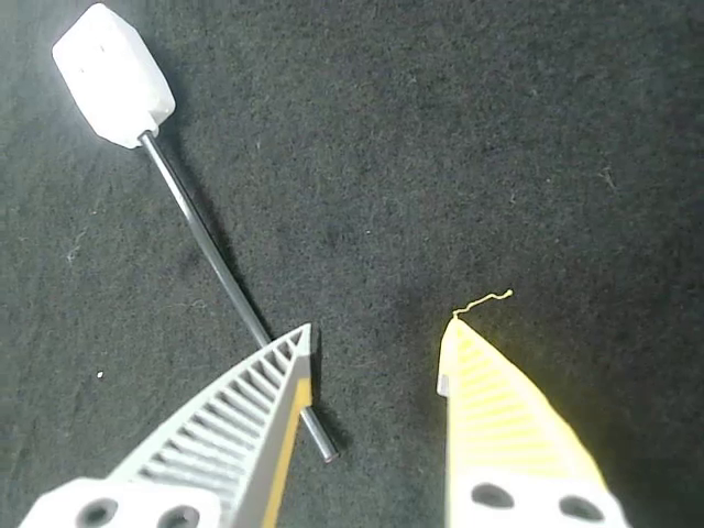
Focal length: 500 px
the table at pixel 494,131 range from camera	15 cm.
distance camera to the outlet socket at pixel 110,74	18 cm.
camera range to pixel 252,494	8 cm.
pixel 574,293 distance from lens	13 cm.
viewer distance to pixel 221,94	19 cm.
pixel 333,391 z distance from camera	15 cm.
pixel 207,308 camera distance	17 cm.
distance pixel 207,308 to the table at pixel 494,131	11 cm.
